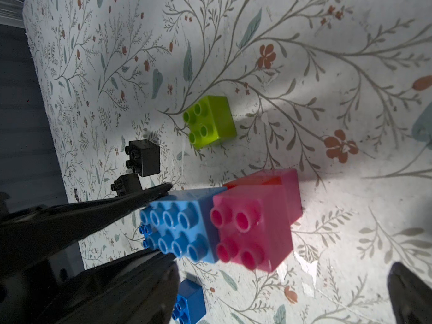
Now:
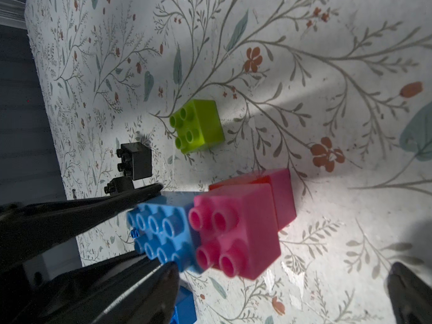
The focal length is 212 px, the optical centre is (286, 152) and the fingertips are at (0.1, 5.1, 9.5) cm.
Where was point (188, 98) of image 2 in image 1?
[199, 95]
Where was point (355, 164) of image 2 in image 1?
[368, 155]
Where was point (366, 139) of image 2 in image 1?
[379, 131]
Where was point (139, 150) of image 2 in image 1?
[147, 147]
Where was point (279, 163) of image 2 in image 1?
[293, 156]
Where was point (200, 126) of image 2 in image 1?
[214, 122]
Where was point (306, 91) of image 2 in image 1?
[320, 86]
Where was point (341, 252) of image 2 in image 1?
[354, 240]
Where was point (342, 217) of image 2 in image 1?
[355, 206]
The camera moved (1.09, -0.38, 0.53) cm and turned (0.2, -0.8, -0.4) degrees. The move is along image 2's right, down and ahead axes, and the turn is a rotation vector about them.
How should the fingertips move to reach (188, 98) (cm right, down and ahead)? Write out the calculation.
Match in image 1: (199, 95)
Lens distortion: small
Corrected for the turn = (199, 95) rotated by (-0.2, 0.8, 0.4) degrees = (203, 96)
Parallax in x = 203 - 188 = 15 px
Pixels from centre = 203 - 286 = -83 px
Depth = (focal length * move right - pixels from centre * move ahead) / parallax = (212 * 1.09 - (-83) * 0.53) / 15 = (231.08 - (-43.99)) / 15 = 275.07 / 15 = 18.3 cm
Right of the camera: about -8.4 cm
Down from the camera: about -4.3 cm
Offset = (right, down, depth) - fingertips = (-8.4, -4.3, 18.3) - (0.1, 5.1, 9.5) = (-8.5, -9.4, 8.8) cm
Is that point where the fingertips would close? no
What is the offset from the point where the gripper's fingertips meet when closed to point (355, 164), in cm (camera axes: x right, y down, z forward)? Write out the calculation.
Match in image 1: (368, 155)
Lens distortion: small
Corrected for the turn = (368, 155) rotated by (-0.2, 0.8, 0.4) degrees = (371, 156)
Parallax in x = 371 - 355 = 16 px
Pixels from centre = 371 - 286 = 85 px
Depth = (focal length * move right - pixels from centre * move ahead) / parallax = (212 * 1.09 - 85 * 0.53) / 16 = (231.08 - 45.05) / 16 = 186.03 / 16 = 11.6 cm
Right of the camera = (x - centre x) * depth / focal length = (355 - 286) * 11.6 / 212 = 3.8 cm
Down from the camera = (y - centre y) * depth / focal length = (164 - 152) * 11.6 / 212 = 0.7 cm
Offset = (right, down, depth) - fingertips = (3.8, 0.7, 11.6) - (0.1, 5.1, 9.5) = (3.7, -4.4, 2.1) cm
Is that point where the fingertips would close? no
